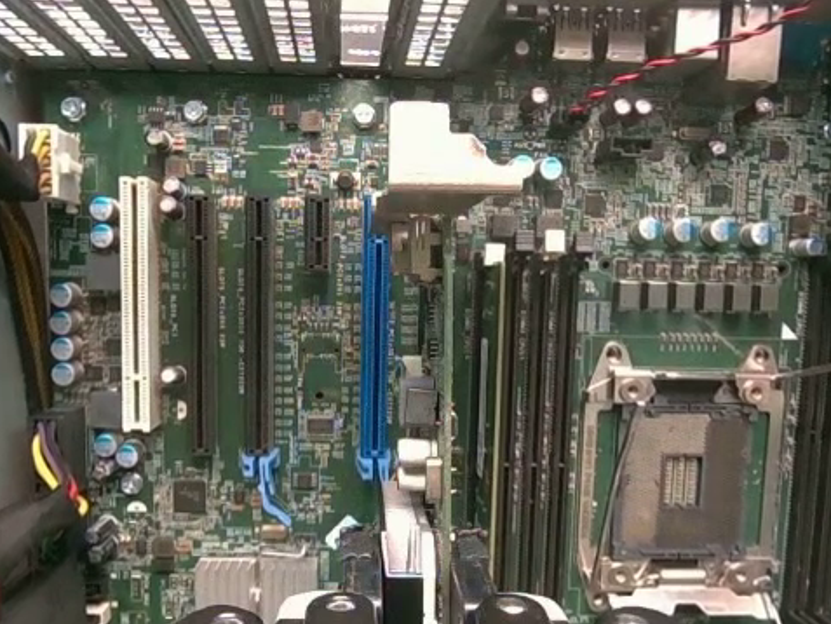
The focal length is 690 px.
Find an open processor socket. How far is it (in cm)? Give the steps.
Location: (678, 469)
Endpoints: (674, 604), (684, 370)
Size in pixels = √((684 − 674)² + (604 − 370)²) = 234 px
Physical size ≈ 8.6 cm
Distance from the camera = focal length × physical size / size in pixels = 690 × 8.6 / 234 = 25.4 cm
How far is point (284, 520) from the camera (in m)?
0.233
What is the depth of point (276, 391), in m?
0.247
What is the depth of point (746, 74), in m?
0.214
